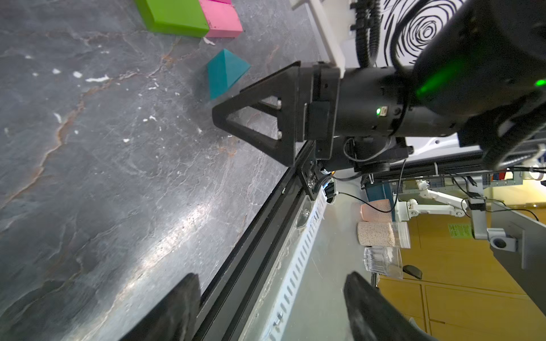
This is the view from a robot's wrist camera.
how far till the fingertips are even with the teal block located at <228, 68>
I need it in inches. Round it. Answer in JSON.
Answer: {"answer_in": 6}
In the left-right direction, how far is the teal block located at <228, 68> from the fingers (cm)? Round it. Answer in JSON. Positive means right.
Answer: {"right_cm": -4}
